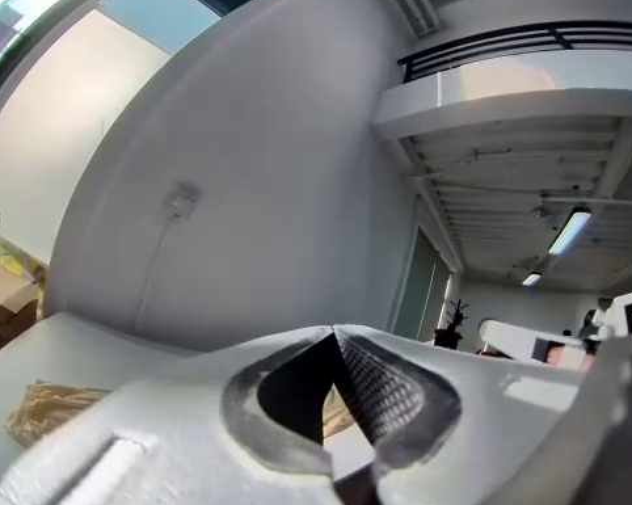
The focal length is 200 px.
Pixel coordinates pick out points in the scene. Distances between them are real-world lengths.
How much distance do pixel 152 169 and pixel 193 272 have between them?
40.5 cm

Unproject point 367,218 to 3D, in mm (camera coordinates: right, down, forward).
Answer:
(384, -251, 1419)

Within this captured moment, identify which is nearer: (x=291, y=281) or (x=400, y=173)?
(x=291, y=281)

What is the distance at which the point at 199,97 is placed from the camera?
59.5 cm

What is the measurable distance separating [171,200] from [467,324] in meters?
6.037

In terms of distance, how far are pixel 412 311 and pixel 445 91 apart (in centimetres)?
285.4

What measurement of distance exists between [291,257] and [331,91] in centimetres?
105.0

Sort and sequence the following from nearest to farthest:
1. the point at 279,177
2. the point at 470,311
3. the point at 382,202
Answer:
1. the point at 279,177
2. the point at 382,202
3. the point at 470,311

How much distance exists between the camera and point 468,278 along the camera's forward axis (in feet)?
14.683

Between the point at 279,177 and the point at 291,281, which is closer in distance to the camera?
the point at 279,177

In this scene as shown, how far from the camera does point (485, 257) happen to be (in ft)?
10.963

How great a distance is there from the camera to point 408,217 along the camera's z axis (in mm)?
1926

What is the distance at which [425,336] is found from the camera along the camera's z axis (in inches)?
141.84

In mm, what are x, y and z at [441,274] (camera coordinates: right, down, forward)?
(2690, 532, 3817)

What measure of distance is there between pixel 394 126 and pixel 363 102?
29.4 cm

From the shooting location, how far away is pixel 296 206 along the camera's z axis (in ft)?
3.251

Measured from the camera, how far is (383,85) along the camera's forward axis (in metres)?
1.353

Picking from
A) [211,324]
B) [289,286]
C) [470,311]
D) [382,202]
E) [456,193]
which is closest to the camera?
[211,324]

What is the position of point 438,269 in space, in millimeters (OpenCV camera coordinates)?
(2486, 392, 3620)

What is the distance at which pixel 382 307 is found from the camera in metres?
1.747

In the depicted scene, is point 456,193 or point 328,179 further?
point 456,193

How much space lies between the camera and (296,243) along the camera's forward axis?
1028 mm

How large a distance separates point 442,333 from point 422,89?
357.0 centimetres
